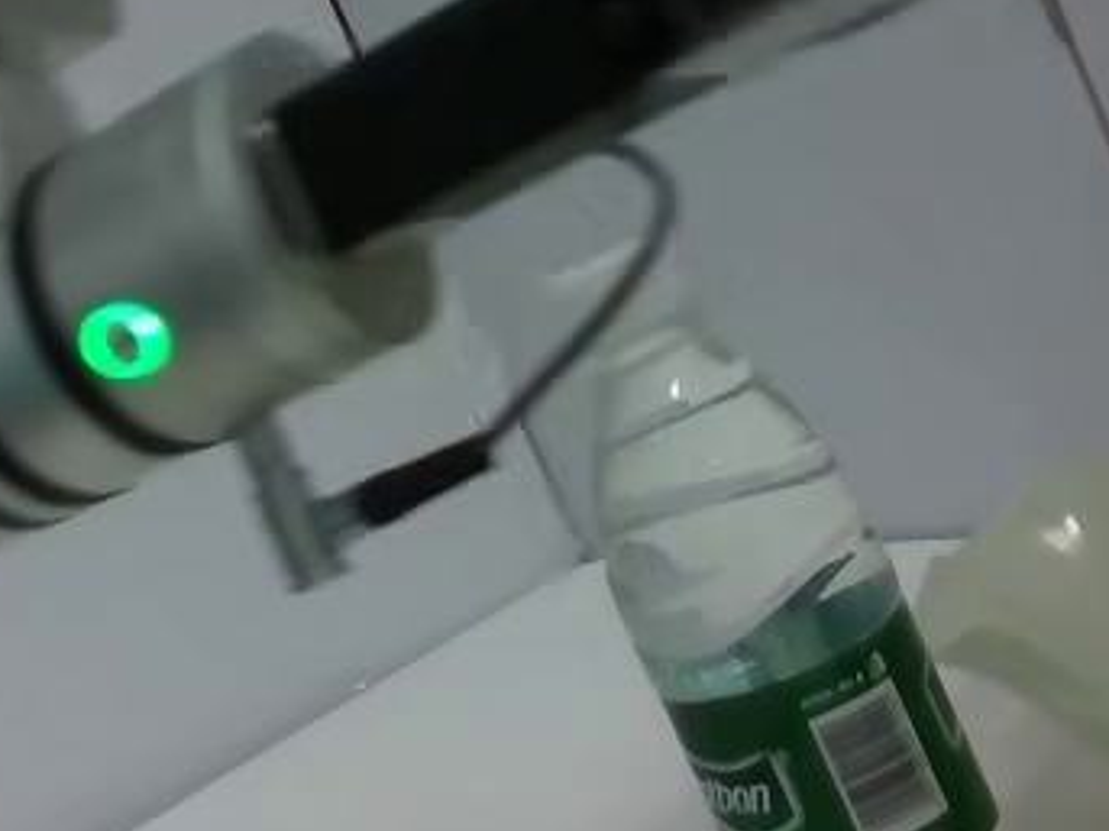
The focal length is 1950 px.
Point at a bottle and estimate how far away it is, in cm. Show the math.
Location: (764, 609)
Edge pixels: (665, 697), (900, 590)
Span in pixels = sqrt((900 - 665)**2 + (697 - 590)**2) = 258 px
Physical span ~ 5.6 cm
Depth = focal length * physical span / span in pixels = 1950 * 5.6 / 258 = 42.3 cm
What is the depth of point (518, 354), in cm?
95.0
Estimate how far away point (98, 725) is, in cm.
86.2
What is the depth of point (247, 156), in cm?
32.1
